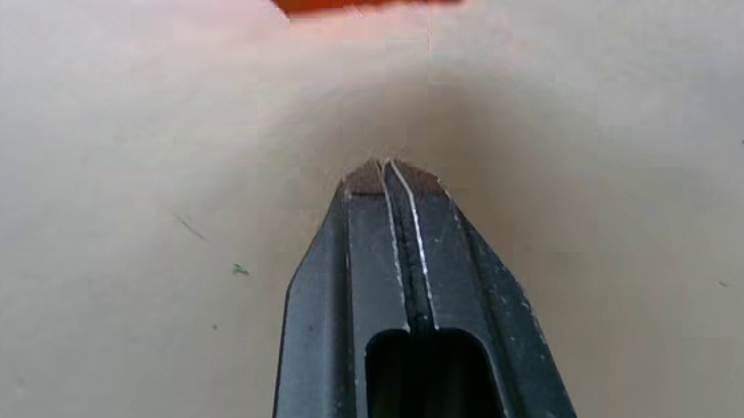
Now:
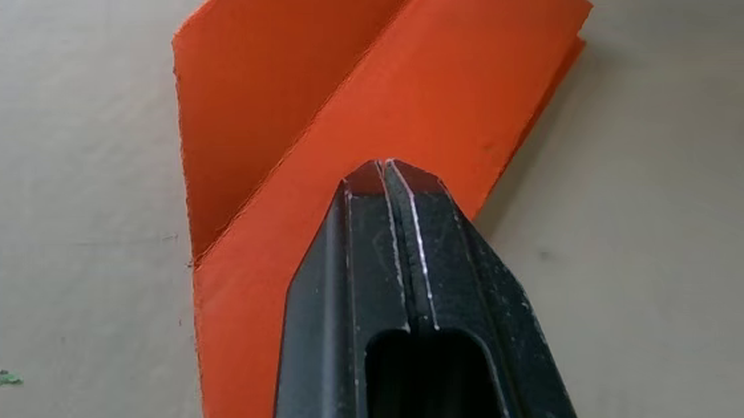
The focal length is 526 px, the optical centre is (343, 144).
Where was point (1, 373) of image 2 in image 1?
[240, 267]
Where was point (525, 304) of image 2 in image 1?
on the gripper
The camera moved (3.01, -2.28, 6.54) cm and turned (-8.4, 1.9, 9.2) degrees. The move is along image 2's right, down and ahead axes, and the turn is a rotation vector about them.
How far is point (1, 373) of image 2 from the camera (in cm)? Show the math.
In image 1: (240, 267)
Lens distortion: small
Corrected for the turn = (240, 267) rotated by (8.4, -1.9, -9.2) degrees = (239, 204)
Disparity in x = 239 - 1 = 238 px
Pixels from centre = 239 - 343 = -104 px
Depth = (focal length * move right - pixels from centre * move ahead) / disparity = (526 * 3.01 - (-104) * 6.54) / 238 = (1583.26 - (-680.16)) / 238 = 2263.42 / 238 = 9.5 cm
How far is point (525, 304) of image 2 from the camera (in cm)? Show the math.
In image 1: it moves with the camera, so can't triangulate
Depth ≈ 6.4 cm
